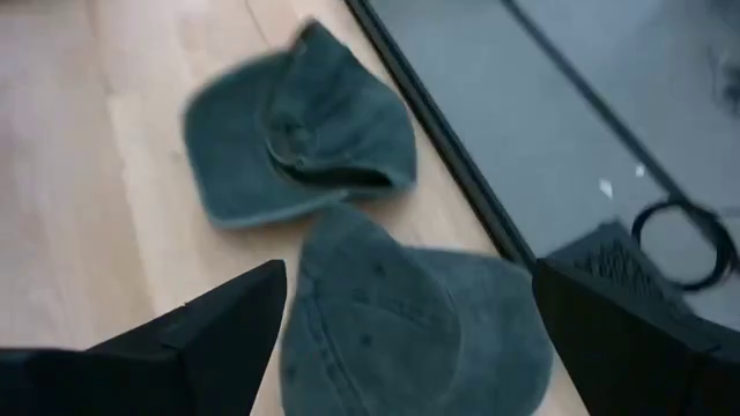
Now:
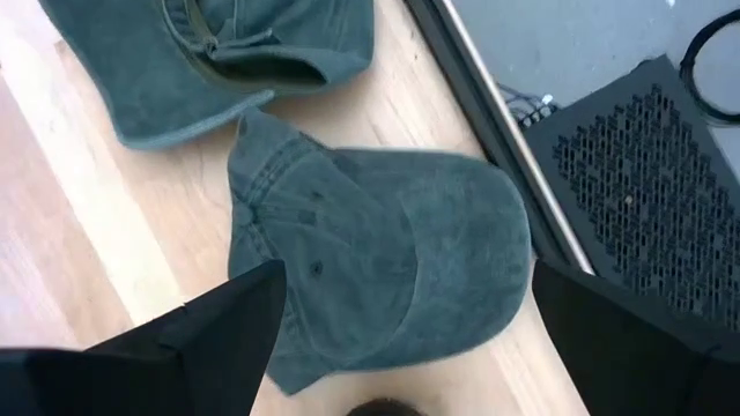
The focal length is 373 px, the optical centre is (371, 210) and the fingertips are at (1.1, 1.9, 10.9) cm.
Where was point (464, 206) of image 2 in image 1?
[494, 289]
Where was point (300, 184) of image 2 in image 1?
[366, 258]
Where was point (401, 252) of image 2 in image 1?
[448, 322]
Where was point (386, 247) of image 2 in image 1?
[435, 316]
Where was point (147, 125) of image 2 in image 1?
[233, 210]
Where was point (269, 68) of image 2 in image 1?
[343, 178]
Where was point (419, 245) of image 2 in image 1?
[461, 317]
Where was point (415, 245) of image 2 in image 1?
[458, 317]
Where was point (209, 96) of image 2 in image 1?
[291, 193]
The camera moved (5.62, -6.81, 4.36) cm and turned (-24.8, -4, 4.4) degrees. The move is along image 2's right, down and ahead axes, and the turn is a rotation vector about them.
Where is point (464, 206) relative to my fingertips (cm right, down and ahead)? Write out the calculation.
In image 1: (494, 289)
Lens distortion: small
With the camera's turn undone = (494, 289) rotated by (24.8, 4, -4.4) degrees = (525, 114)
Parallax in y = 114 − 206 = -92 px
Pixels from centre = 114 − 210 = -96 px
Depth = (focal length × move down − pixels from centre × move ahead) / parallax = (373 × (-6.81) − (-96) × 4.36) / (-92) = (-2540.13 − (-418.56)) / (-92) = -2121.57 / (-92) = 23.1 cm
Right of the camera = (x − centre x) × depth / focal length = (464 − 371) × 23.1 / 373 = 5.8 cm
Down from the camera = (y − centre y) × depth / focal length = (206 − 210) × 23.1 / 373 = -0.2 cm
From the fingertips = (right, down, depth) − fingertips = (5.8, -0.2, 23.1) − (1.1, 1.9, 10.9) = (4.7, -2.1, 12.2) cm
Between the fingers? no
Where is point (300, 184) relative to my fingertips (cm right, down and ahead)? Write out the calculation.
In image 1: (366, 258)
Lens distortion: small
With the camera's turn undone = (366, 258) rotated by (24.8, 4, -4.4) degrees = (390, 92)
Parallax in y = 92 − 184 = -92 px
Pixels from centre = 92 − 210 = -118 px
Depth = (focal length × move down − pixels from centre × move ahead) / parallax = (373 × (-6.81) − (-118) × 4.36) / (-92) = (-2540.13 − (-514.48)) / (-92) = -2025.65 / (-92) = 22.0 cm
Right of the camera = (x − centre x) × depth / focal length = (300 − 371) × 22.0 / 373 = -4.2 cm
Down from the camera = (y − centre y) × depth / focal length = (184 − 210) × 22.0 / 373 = -1.5 cm
From the fingertips = (right, down, depth) − fingertips = (-4.2, -1.5, 22.0) − (1.1, 1.9, 10.9) = (-5.3, -3.4, 11.1) cm
Between the fingers? no
